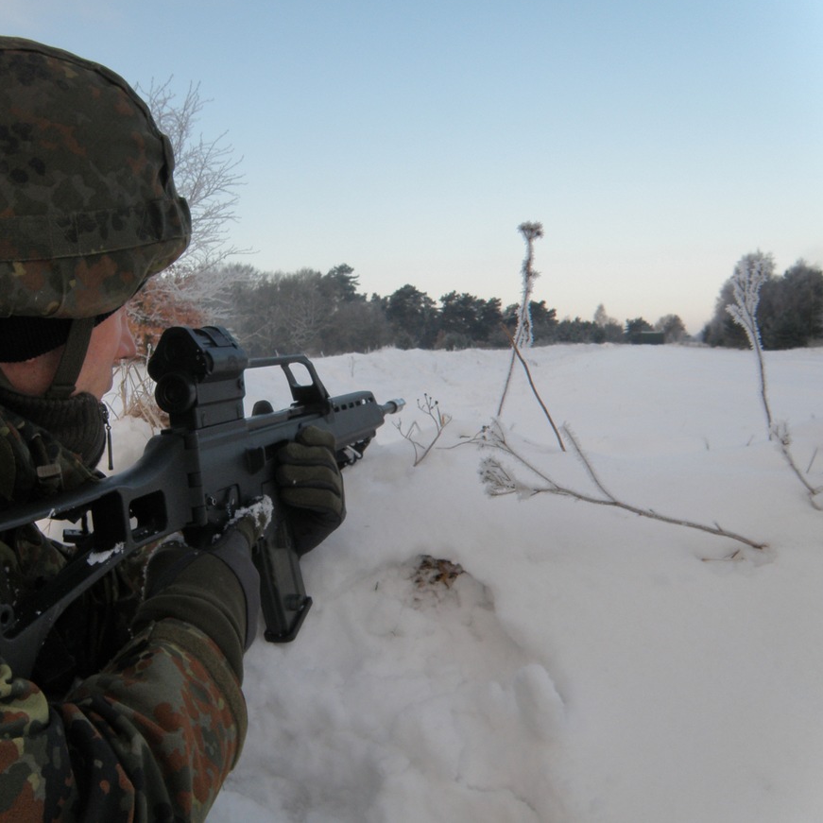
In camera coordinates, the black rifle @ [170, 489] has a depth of 30.8in.
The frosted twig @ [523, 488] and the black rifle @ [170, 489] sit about 15.3in from each other.
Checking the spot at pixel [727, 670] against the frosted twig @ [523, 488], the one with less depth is the spot at pixel [727, 670].
